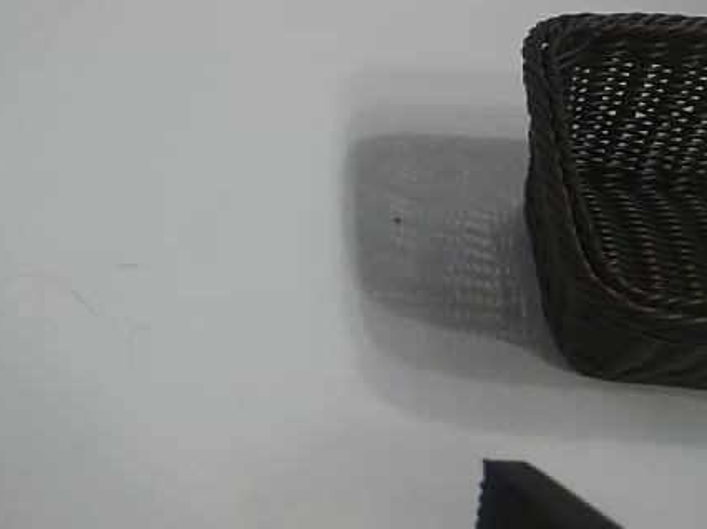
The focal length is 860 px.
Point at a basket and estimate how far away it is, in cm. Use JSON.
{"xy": [646, 101], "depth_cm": 46.0}
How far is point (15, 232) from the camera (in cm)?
46.5
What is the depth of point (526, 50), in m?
0.426
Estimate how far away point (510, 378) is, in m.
0.419
